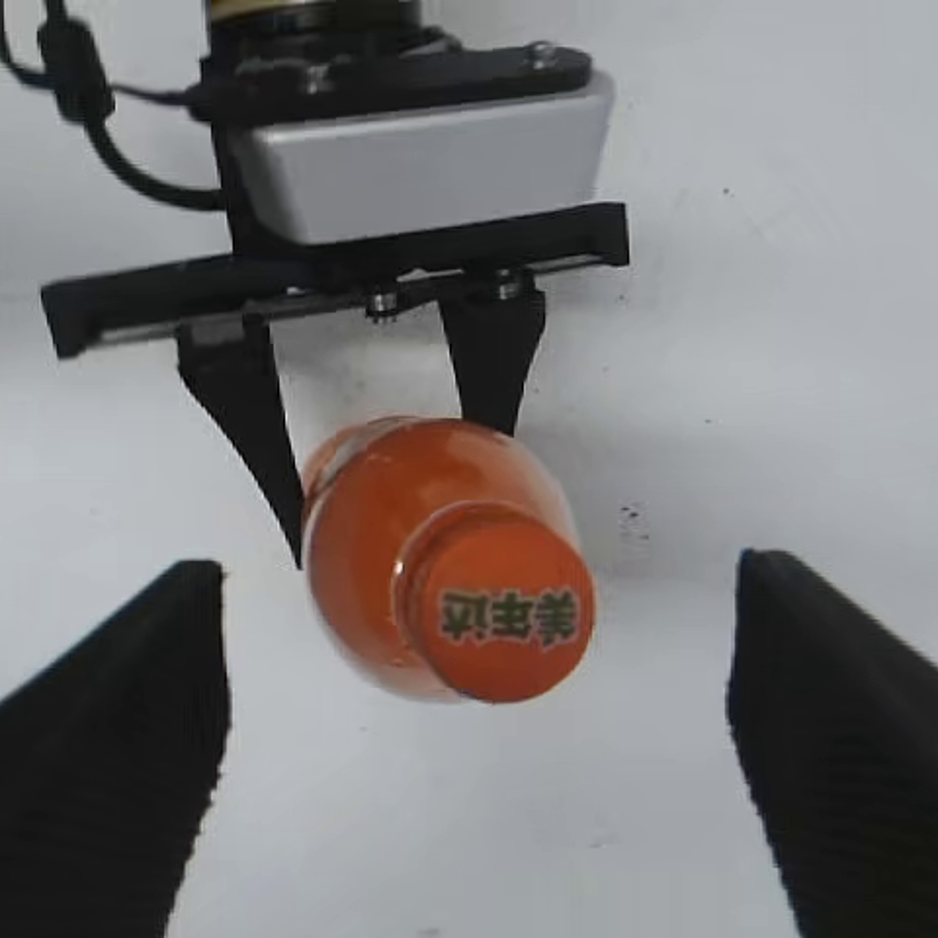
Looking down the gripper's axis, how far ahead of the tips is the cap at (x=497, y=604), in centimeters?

2.9 centimeters more.

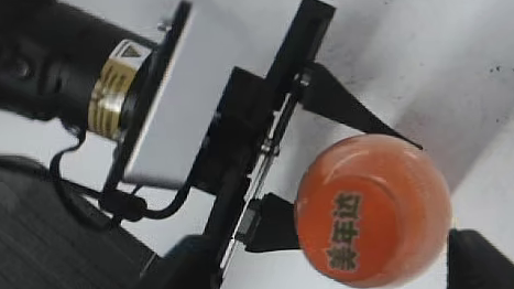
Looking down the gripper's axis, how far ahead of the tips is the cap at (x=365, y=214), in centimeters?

3.4 centimeters more.

